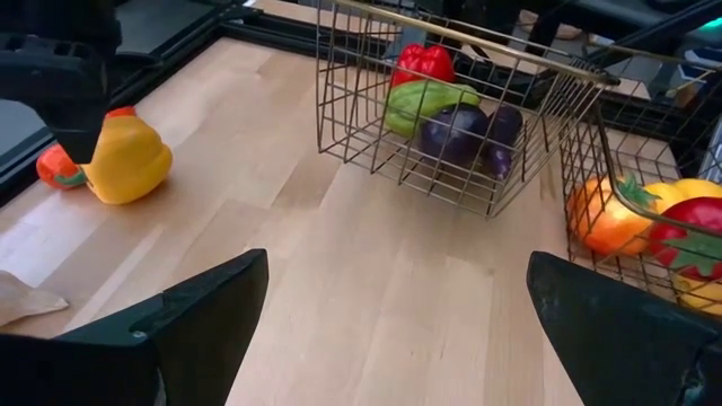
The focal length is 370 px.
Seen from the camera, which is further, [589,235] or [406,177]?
[406,177]

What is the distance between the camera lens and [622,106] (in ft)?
1.781

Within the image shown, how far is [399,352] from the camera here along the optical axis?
0.949ft

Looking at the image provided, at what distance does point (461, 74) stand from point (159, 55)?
426 millimetres

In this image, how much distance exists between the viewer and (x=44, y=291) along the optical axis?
0.937 ft

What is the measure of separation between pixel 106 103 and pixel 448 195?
319 millimetres

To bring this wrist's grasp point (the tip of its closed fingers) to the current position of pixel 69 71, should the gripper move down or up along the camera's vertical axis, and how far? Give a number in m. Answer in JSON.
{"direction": "up", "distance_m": 0.097}

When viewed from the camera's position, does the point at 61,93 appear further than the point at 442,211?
No

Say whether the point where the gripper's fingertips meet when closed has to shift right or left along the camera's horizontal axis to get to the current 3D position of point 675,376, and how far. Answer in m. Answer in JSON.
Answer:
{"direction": "right", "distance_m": 0.042}

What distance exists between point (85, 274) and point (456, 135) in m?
0.348

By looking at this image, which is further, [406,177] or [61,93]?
[406,177]

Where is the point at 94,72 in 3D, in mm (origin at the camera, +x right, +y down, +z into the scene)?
(-162, -80, 216)

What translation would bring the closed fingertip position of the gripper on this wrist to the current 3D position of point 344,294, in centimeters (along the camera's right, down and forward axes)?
(-2.7, 5.8, 20.8)

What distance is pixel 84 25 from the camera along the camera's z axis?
232mm

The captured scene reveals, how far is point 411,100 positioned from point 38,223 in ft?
1.218

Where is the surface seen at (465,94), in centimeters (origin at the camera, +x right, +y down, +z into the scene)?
(9.7, -10.7, 34.8)

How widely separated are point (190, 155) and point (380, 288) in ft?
0.873

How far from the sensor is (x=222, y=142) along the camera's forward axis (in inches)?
17.02

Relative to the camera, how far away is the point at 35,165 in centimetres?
37.0

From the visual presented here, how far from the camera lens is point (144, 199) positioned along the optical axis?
1.208 ft

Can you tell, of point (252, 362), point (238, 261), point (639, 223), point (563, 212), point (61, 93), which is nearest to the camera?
point (238, 261)

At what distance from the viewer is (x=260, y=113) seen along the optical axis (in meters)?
0.476

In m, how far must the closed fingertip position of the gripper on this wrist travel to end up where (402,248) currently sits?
0.247

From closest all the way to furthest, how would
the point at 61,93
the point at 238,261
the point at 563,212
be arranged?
1. the point at 238,261
2. the point at 61,93
3. the point at 563,212

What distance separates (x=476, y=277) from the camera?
0.340 m

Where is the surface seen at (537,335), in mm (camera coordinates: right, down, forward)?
(147, 109, 308)
